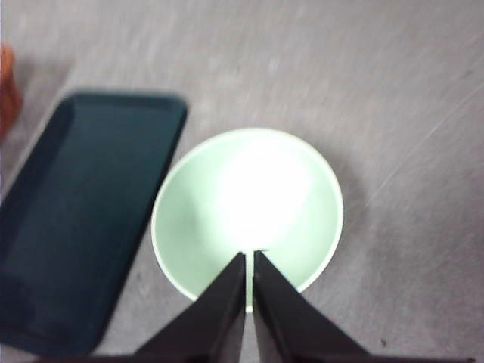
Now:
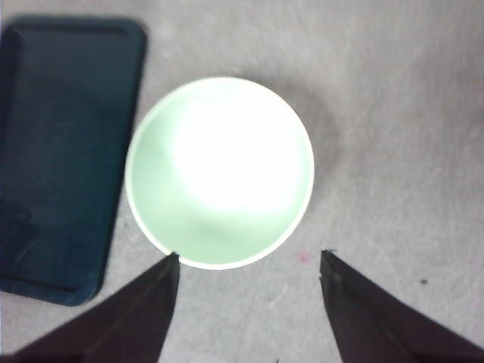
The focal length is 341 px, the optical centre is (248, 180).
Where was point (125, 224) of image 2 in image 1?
[139, 276]
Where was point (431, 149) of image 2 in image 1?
[460, 213]
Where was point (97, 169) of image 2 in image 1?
[120, 218]
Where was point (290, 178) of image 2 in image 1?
[316, 229]
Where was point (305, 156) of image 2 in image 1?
[333, 201]
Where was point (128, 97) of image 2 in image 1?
[163, 154]
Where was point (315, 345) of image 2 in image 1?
out of view
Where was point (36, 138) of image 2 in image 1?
[69, 187]
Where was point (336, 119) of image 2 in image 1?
[361, 181]
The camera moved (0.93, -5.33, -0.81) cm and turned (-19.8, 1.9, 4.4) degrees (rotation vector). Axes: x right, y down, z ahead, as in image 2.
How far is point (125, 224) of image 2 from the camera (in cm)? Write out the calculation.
Same point in image 1: (139, 276)
Lens distortion: small
With the camera's turn undone = (139, 276) rotated by (19.8, -1.9, -4.4) degrees = (134, 164)
Parallax in y = 164 − 224 = -60 px
Pixels from centre = 164 − 180 = -16 px
Depth = (focal length × move down − pixels from centre × move ahead) ÷ parallax = (341 × (-5.33) − (-16) × (-0.81)) ÷ (-60) = (-1817.53 − 12.96) ÷ (-60) = -1830.49 ÷ (-60) = 30.5 cm
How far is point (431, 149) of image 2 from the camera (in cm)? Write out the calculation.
Same point in image 1: (460, 213)
Lens distortion: small
With the camera's turn undone = (460, 213) rotated by (19.8, -1.9, -4.4) degrees = (449, 77)
Parallax in y = 77 − 149 = -72 px
Pixels from centre = 77 − 180 = -103 px
Depth = (focal length × move down − pixels from centre × move ahead) ÷ parallax = (341 × (-5.33) − (-103) × (-0.81)) ÷ (-72) = (-1817.53 − 83.43) ÷ (-72) = -1900.96 ÷ (-72) = 26.4 cm
